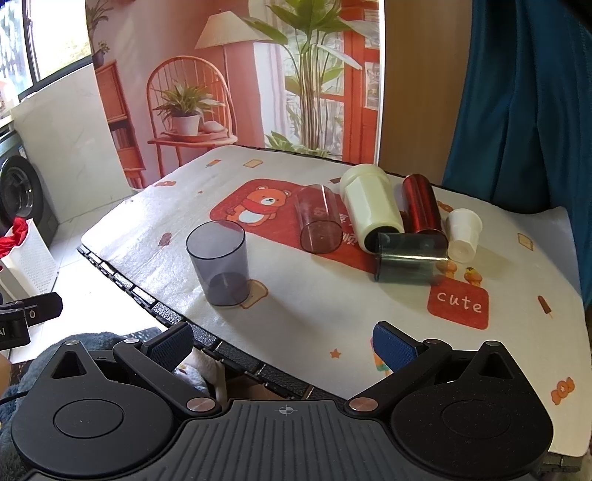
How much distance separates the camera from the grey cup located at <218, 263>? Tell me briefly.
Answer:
Looks like 28.3 centimeters.
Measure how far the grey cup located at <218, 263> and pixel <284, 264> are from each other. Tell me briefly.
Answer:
12.7 centimeters
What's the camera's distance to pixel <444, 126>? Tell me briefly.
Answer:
Its depth is about 49.6 centimeters.
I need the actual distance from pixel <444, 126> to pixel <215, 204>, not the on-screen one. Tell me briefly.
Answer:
Close to 53.3 centimeters.
